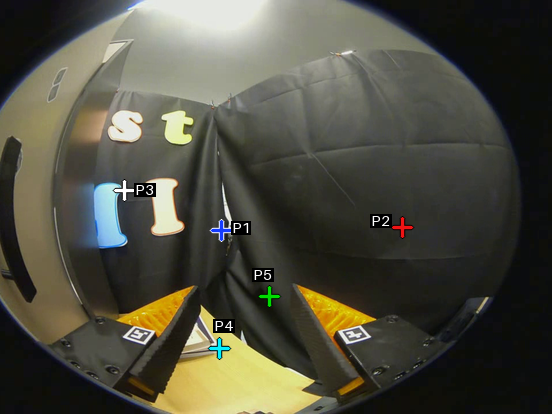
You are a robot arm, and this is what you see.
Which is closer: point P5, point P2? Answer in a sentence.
Comparing point P5 with point P2, the nearer to the camera is point P2.
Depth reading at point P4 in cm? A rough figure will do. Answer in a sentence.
From where the picture was taken, point P4 is about 43 centimeters away.
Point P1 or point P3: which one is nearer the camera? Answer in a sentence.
Looking at point P1 and point P3, the camera sits closer to point P3.
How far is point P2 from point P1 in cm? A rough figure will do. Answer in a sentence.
The estimated distance from point P1 to point P2 is 86 centimeters.
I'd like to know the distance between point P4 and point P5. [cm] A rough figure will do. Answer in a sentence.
The Euclidean distance from point P4 to point P5 measures 37 centimeters.
